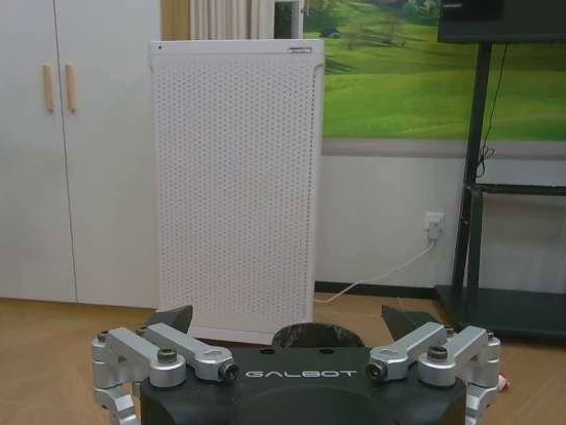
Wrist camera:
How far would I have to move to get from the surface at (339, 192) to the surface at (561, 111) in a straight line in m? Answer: around 1.00 meters
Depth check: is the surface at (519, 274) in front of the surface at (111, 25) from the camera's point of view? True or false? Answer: false
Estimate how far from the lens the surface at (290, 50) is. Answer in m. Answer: around 1.18 meters
